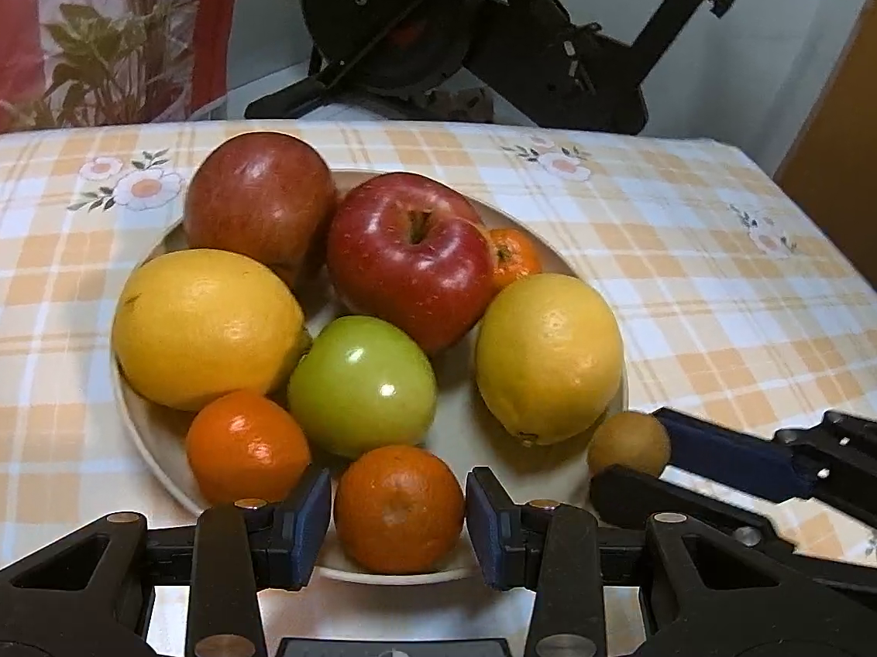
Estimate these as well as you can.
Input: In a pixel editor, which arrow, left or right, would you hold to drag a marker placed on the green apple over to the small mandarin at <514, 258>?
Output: right
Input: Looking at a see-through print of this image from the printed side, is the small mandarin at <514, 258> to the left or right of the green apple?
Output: right
